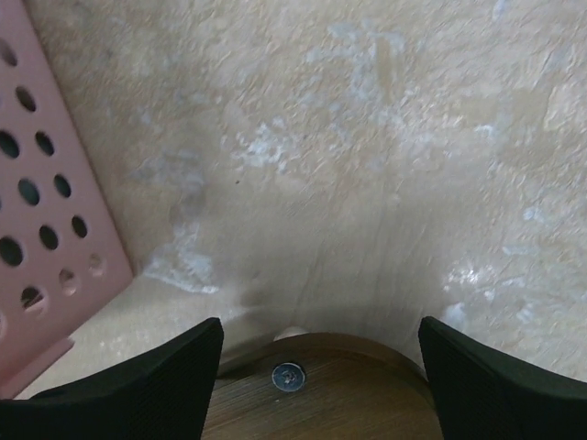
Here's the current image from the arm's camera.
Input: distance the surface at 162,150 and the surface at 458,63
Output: 11.4 cm
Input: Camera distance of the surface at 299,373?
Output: 14.6 cm
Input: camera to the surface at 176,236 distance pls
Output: 16.5 cm
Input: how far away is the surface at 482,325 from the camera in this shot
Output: 15.5 cm
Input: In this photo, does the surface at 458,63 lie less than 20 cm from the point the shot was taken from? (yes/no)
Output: Yes
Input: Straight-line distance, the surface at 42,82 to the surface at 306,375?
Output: 14.0 cm
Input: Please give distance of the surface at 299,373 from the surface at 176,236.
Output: 7.3 cm
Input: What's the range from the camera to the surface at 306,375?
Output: 14.6 cm
